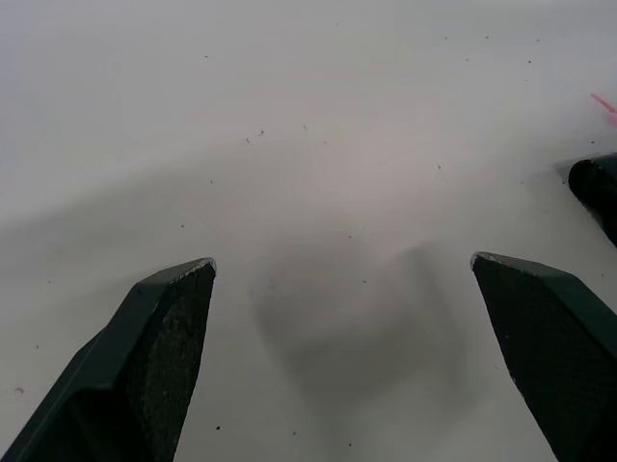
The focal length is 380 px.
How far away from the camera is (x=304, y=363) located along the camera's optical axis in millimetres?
109

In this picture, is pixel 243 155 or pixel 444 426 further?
pixel 243 155

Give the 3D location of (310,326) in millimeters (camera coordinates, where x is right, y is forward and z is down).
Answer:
(0, 115, 29)

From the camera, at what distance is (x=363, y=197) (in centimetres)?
13.9

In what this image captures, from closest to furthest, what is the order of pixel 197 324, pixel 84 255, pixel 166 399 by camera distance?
pixel 166 399, pixel 197 324, pixel 84 255

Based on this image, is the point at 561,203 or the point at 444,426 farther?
the point at 561,203

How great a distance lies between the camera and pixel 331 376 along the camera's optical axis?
10.8 centimetres

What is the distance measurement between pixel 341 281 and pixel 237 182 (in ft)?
0.169

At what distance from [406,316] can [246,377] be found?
0.166 feet

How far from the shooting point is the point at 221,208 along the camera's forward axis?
132 mm

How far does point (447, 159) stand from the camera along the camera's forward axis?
15.1 cm

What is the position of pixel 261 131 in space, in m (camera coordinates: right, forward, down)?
(-0.019, 0.150, -0.039)

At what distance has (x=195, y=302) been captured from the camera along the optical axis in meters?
0.087

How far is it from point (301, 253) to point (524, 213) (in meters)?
0.085

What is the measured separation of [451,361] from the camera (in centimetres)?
10.9

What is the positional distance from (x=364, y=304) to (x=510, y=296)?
44 millimetres

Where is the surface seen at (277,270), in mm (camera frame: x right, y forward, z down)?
(-11, 122, 13)

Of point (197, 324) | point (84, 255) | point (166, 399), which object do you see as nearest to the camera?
point (166, 399)

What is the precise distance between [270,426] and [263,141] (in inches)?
3.90

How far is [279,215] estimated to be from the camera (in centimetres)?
13.2

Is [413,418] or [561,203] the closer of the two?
[413,418]

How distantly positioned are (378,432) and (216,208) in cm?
8.5

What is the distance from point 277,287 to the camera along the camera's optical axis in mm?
120
